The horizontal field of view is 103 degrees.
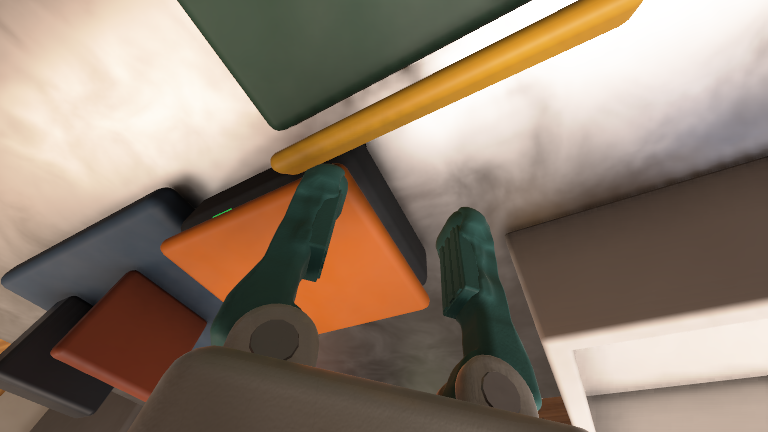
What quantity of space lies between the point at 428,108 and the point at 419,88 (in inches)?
0.40

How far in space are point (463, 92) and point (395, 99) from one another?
0.086 feet

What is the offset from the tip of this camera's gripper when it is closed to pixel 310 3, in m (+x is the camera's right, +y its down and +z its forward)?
(-0.034, -0.085, 0.003)

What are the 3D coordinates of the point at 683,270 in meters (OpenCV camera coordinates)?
(0.169, 0.031, 0.174)

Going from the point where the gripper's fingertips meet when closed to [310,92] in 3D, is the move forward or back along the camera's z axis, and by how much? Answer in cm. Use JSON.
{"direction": "forward", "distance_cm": 2.5}

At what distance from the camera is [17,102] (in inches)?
8.65

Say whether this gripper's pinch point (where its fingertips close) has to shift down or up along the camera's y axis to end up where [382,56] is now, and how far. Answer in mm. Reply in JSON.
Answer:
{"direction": "up", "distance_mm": 69}

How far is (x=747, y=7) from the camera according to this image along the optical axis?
0.158 meters

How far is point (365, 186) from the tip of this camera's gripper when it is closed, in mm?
73

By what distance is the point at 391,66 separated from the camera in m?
0.139

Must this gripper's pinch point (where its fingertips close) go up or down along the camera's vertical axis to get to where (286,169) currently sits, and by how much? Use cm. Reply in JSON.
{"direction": "up", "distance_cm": 1.9}

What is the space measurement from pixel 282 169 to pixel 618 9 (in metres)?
0.134

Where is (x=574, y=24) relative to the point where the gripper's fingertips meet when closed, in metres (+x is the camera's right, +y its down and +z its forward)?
(0.057, -0.059, -0.025)

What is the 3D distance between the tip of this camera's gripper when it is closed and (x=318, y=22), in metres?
0.086

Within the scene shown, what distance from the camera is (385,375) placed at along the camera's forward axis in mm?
429

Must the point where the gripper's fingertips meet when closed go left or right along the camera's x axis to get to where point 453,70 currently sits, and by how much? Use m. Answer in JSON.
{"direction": "right", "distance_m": 0.021}

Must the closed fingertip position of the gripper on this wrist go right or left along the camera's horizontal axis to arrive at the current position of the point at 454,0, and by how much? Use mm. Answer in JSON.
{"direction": "right", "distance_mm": 24}

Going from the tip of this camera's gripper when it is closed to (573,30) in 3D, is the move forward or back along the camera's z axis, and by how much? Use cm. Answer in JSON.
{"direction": "back", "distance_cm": 2.3}

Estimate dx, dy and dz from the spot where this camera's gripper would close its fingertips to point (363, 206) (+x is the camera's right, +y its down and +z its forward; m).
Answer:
(-0.016, -0.003, 0.054)

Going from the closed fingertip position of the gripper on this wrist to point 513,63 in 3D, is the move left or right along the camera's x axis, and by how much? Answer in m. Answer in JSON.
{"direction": "right", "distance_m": 0.041}
